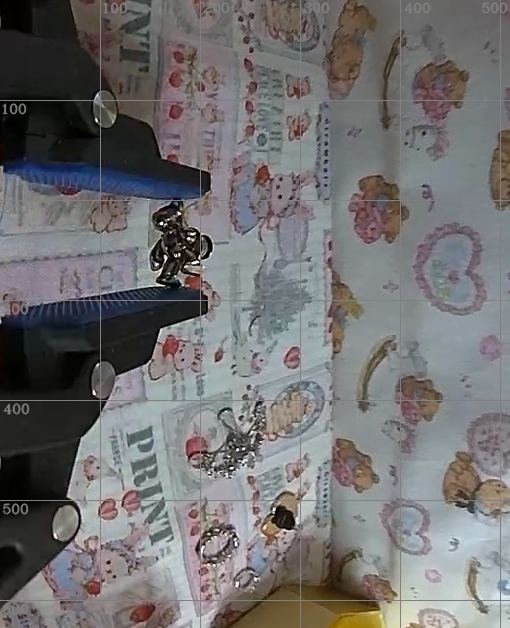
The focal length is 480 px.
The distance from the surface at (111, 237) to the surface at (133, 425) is 66 millimetres.
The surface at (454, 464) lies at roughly 191 millimetres from the camera.
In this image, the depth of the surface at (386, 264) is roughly 199 millimetres.
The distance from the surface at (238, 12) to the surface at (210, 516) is 206 millimetres.
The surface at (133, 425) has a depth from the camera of 166 millimetres.
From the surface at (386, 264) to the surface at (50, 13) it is 166 millimetres.
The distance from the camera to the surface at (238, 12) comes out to 158 millimetres.
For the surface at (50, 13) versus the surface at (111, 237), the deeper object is the surface at (111, 237).
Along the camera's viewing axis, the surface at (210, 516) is 196 millimetres out.
